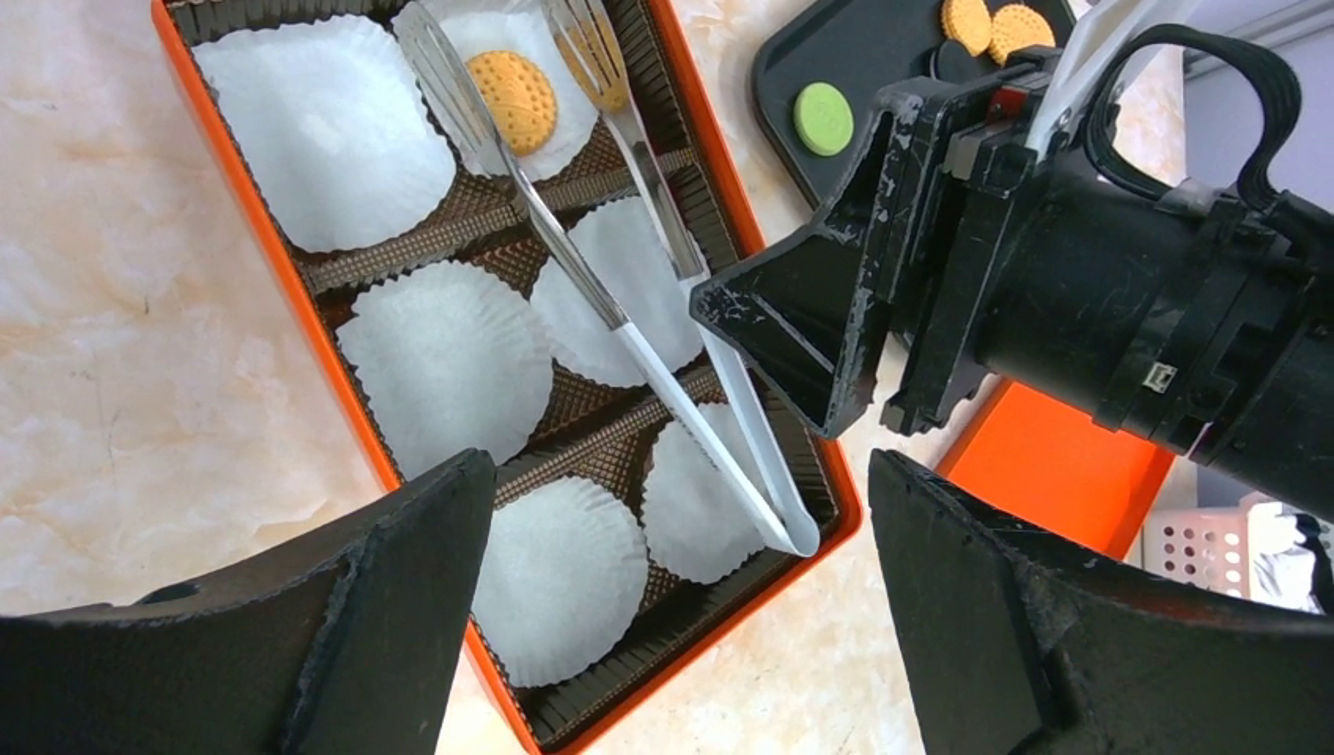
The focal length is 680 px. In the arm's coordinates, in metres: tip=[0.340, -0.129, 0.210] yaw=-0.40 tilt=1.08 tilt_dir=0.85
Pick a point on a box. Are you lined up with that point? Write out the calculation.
Box: pixel (600, 425)
Going straight down, the gripper lands at: (470, 461)
Offset right in the image ≈ 0.060 m
Offset up in the image ≈ 0.018 m
Image right, in the arm's axes = (cos(yaw), sin(yaw)) = (cos(-0.40), sin(-0.40)) = (0.921, -0.389)
Image up, in the arm's axes = (-sin(yaw), cos(yaw)) = (0.389, 0.921)
Move = offset right × image right + offset up × image up = 0.060 × (0.921, -0.389) + 0.018 × (0.389, 0.921) = (0.062, -0.007) m
Goal = tip + move = (0.340, -0.129) + (0.062, -0.007) = (0.402, -0.136) m
Distance to move = √(0.062² + (-0.007)²) = 0.062 m
Lined up (within 0.02 m)? 0.062 ≥ 0.02, so no
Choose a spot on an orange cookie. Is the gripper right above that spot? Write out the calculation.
Orange cookie: pixel (512, 79)
Going straight down, the gripper lands at: (470, 461)
Offset right in the image ≈ 0.008 m
Offset up in the image ≈ 0.179 m
Image right, in the arm's axes = (cos(yaw), sin(yaw)) = (cos(-0.40), sin(-0.40)) = (0.921, -0.389)
Image up, in the arm's axes = (-sin(yaw), cos(yaw)) = (0.389, 0.921)
Move = offset right × image right + offset up × image up = 0.008 × (0.921, -0.389) + 0.179 × (0.389, 0.921) = (0.077, 0.162) m
Goal = tip + move = (0.340, -0.129) + (0.077, 0.162) = (0.417, 0.033) m
Distance to move = √(0.077² + 0.162²) = 0.179 m
Lined up (within 0.02 m)? 0.179 ≥ 0.02, so no
